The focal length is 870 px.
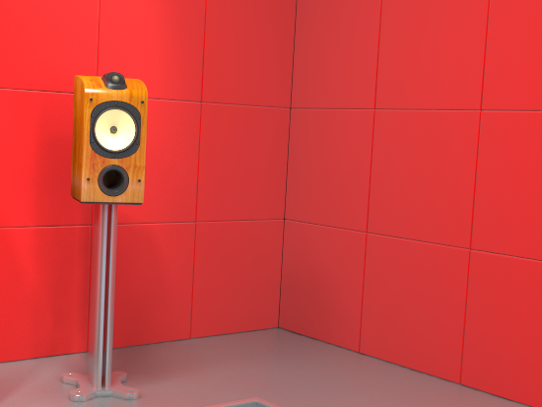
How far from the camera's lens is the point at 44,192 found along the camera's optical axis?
318 centimetres

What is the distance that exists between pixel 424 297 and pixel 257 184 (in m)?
0.90

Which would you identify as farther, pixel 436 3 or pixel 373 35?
pixel 373 35

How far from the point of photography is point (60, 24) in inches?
124

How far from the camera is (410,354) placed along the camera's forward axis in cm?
345

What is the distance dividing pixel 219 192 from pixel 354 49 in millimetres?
814

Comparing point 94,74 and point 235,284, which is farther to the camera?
point 235,284

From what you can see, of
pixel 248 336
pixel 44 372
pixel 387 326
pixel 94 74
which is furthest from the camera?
pixel 248 336

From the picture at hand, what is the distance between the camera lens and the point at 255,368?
3.31m

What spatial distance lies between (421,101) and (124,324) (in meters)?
1.45

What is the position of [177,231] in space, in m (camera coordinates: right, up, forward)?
(-0.39, -0.11, 3.60)

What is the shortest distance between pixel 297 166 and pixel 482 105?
978 millimetres

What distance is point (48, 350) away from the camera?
3.25 meters

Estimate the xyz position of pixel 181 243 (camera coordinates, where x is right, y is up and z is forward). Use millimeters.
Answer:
(-371, -168, 3618)

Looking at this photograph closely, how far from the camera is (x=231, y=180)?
3.76 meters

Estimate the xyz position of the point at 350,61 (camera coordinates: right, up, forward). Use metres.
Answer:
(0.32, 0.59, 3.67)

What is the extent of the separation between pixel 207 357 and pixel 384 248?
83 cm

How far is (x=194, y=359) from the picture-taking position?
337cm

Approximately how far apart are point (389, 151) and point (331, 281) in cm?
63

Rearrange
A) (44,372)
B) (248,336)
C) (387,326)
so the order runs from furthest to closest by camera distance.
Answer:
1. (248,336)
2. (387,326)
3. (44,372)

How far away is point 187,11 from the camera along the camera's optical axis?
3527 millimetres

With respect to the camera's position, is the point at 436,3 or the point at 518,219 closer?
the point at 518,219

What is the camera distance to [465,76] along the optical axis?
3.25 metres
